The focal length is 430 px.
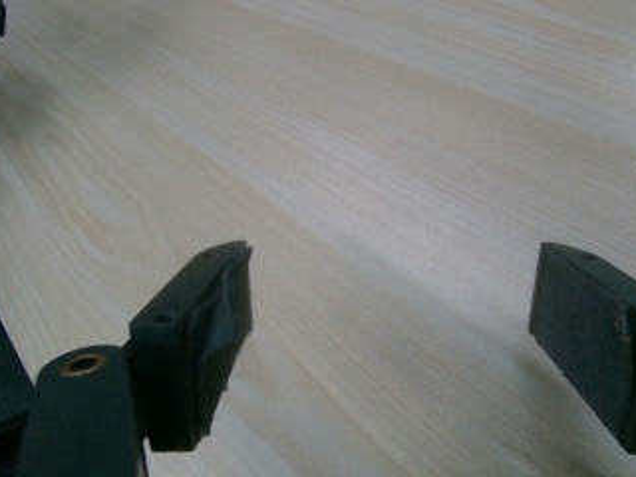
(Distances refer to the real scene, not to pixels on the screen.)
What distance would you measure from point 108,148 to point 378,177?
14.5 cm

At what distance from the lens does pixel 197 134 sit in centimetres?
20.7

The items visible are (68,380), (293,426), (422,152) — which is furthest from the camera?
(422,152)

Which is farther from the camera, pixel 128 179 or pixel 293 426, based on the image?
pixel 128 179

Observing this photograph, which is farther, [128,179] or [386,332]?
[128,179]

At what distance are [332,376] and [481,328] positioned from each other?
4.8cm

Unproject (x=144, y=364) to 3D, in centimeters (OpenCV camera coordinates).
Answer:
(-2.6, 1.9, 6.7)

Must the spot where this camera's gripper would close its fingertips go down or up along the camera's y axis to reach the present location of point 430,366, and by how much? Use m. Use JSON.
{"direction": "down", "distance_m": 0.031}

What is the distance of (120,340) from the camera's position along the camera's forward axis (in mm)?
167

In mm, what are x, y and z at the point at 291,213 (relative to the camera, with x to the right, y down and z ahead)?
(-10, -10, 168)

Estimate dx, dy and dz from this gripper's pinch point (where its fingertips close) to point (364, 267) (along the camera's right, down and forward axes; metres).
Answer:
(-0.001, 0.003, 0.036)

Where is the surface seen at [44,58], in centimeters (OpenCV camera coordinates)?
(-17.8, -11.8, 29.6)

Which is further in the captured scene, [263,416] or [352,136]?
[352,136]

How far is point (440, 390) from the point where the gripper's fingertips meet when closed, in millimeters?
42

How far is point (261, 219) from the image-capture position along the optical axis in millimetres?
172

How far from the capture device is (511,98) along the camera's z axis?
0.157 metres

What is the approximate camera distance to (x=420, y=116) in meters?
0.168

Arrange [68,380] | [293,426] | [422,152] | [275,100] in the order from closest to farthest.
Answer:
[68,380] < [293,426] < [422,152] < [275,100]

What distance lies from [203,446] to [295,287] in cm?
5.8

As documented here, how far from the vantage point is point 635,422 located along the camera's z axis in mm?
65

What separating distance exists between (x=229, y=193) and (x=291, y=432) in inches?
3.83

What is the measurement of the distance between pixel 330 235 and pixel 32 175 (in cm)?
17.6

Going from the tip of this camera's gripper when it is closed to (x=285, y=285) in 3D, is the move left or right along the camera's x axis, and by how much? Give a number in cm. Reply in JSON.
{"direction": "left", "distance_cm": 2.9}

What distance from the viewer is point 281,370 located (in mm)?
141

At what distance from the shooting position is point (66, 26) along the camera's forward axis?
0.308 m

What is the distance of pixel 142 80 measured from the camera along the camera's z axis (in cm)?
24.5
